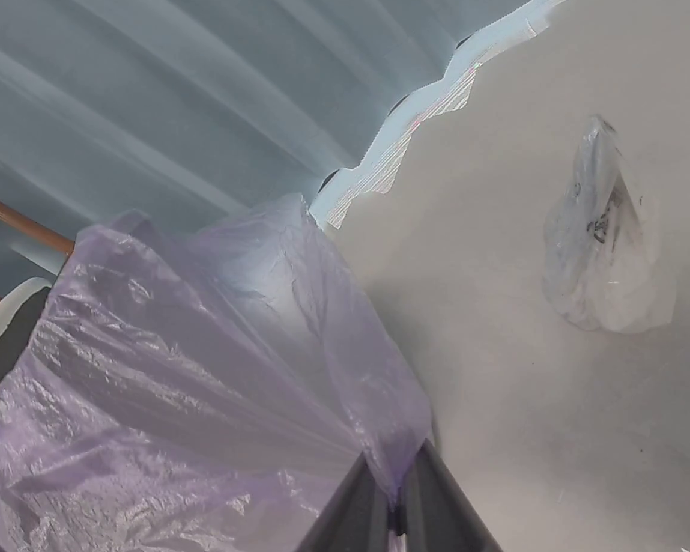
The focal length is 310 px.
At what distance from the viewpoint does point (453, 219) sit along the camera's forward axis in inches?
12.73

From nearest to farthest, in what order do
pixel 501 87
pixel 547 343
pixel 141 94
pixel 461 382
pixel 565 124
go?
pixel 547 343 < pixel 461 382 < pixel 565 124 < pixel 501 87 < pixel 141 94

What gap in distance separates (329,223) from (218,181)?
220mm

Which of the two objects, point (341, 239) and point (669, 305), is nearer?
point (669, 305)

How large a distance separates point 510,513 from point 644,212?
19.0 cm

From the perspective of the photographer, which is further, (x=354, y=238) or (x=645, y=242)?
(x=354, y=238)

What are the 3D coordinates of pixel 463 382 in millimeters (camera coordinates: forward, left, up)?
(221, -90, -82)

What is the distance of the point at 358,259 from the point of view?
451mm

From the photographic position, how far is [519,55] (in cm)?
37.6

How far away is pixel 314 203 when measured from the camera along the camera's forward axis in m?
0.65

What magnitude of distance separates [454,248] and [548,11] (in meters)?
0.51

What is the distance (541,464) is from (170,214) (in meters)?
0.70

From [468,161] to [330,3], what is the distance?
1.186ft

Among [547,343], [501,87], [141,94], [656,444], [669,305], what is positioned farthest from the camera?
[141,94]

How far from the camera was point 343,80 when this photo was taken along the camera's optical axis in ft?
1.66

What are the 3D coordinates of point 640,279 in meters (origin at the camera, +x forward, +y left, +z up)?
(0.121, -0.157, -0.001)

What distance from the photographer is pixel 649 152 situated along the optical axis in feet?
0.54

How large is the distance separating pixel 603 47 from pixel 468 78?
24.9 centimetres

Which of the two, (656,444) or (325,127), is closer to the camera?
(656,444)

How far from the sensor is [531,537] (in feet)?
0.41

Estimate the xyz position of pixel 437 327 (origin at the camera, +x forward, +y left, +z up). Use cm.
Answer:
(27.0, -8.2, -4.6)

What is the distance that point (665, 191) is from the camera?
0.14m

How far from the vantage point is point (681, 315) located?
0.11 m
